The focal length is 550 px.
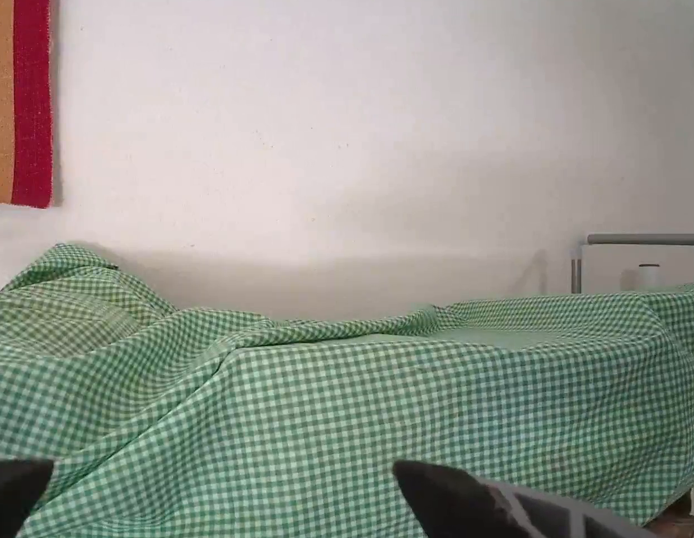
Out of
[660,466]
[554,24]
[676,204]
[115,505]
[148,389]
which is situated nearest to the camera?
[115,505]

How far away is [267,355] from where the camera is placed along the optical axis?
1.090 ft

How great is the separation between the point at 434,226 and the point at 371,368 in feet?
1.423

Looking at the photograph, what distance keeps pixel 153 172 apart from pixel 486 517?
0.608m

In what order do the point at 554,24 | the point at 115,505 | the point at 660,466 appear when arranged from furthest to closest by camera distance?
1. the point at 554,24
2. the point at 660,466
3. the point at 115,505

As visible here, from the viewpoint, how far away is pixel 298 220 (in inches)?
27.00

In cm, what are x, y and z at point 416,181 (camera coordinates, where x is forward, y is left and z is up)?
(74.4, -9.3, 11.4)

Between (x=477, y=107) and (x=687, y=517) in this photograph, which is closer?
(x=687, y=517)

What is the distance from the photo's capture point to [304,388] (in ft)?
1.090

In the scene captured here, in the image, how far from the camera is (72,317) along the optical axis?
36.0cm

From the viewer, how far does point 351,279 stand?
71.2 centimetres

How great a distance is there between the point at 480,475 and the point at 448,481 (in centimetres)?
28.0

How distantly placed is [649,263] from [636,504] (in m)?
0.561

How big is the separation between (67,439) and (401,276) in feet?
1.707

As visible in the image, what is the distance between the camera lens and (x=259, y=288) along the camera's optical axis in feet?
2.193

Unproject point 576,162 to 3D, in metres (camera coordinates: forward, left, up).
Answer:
(0.836, -0.331, 0.154)

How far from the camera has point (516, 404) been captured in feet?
1.191

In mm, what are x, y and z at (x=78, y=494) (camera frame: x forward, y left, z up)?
(270, 146, -126)

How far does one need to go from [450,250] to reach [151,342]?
19.64 inches

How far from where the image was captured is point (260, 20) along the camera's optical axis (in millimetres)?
667

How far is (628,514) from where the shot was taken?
0.398 meters

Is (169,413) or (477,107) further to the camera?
(477,107)

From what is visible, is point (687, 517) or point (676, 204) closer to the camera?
point (687, 517)
